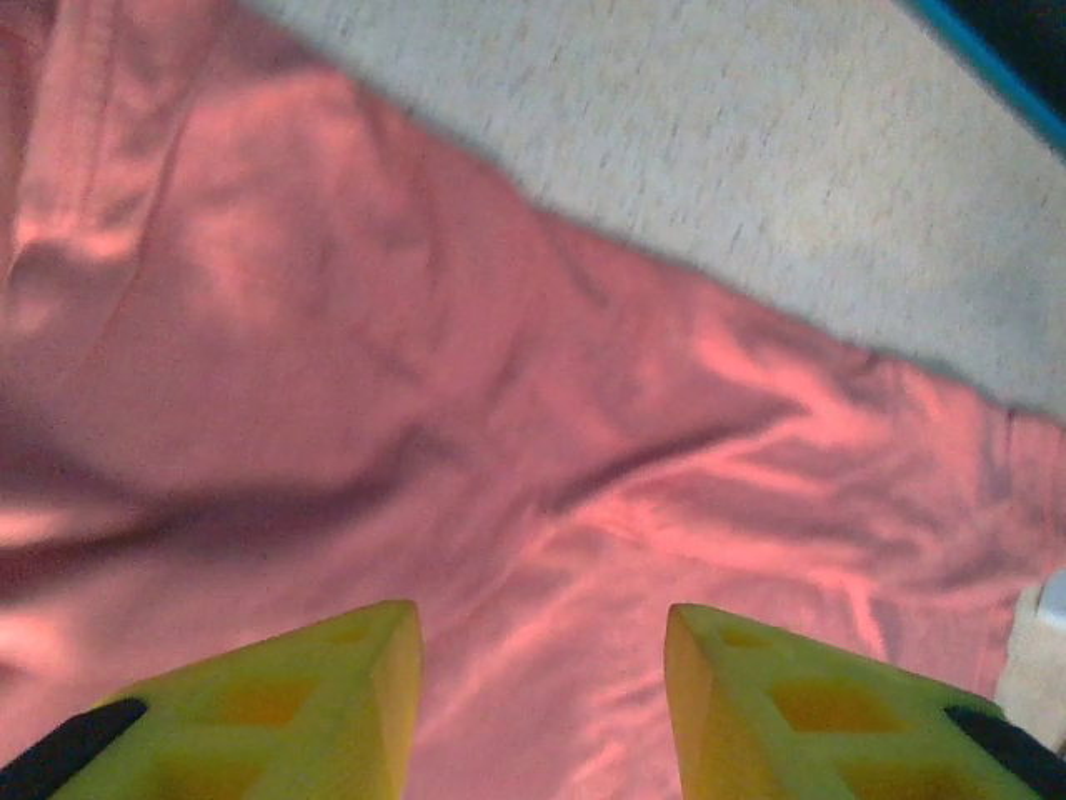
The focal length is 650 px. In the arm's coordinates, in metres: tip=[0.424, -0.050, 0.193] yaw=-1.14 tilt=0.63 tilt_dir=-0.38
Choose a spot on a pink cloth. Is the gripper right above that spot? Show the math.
Pink cloth: at (317, 379)
Going straight down, the gripper lands at: (329, 462)
Error right in the picture ~ -0.003 m
Error up in the picture ~ 0.033 m
Picture right, in the arm's axes = (cos(yaw), sin(yaw)) = (cos(-1.14), sin(-1.14)) = (0.418, -0.909)
Picture up, in the arm's axes = (-sin(yaw), cos(yaw)) = (0.909, 0.418)
Move = error right * picture right + error up * picture up = -0.003 * (0.418, -0.909) + 0.033 * (0.909, 0.418) = (0.029, 0.017) m
New position = tip + move = (0.424, -0.050) + (0.029, 0.017) = (0.453, -0.033) m
Distance to move = sqrt(0.029**2 + 0.017**2) = 0.034 m
Lined up (within 0.02 m)? 0.034 >= 0.02, so no
